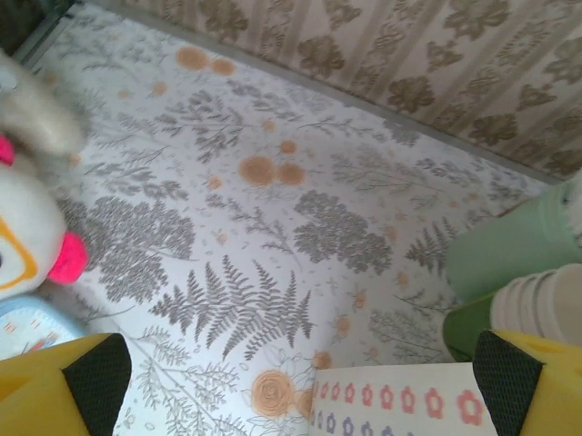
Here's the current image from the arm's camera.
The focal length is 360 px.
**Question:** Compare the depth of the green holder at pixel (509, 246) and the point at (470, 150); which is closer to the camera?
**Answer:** the green holder at pixel (509, 246)

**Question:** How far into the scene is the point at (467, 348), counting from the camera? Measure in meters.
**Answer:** 0.344 m

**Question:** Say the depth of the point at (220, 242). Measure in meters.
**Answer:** 0.374 m

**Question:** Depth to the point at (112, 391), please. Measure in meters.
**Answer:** 0.088 m

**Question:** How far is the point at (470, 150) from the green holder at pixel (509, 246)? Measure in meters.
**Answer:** 0.236 m

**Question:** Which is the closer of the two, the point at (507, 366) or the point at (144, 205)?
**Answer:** the point at (507, 366)

